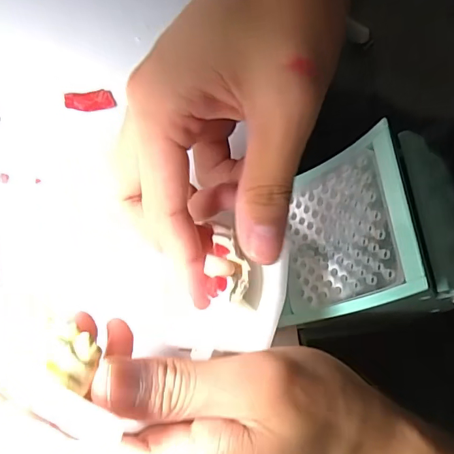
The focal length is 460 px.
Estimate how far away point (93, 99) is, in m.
0.273
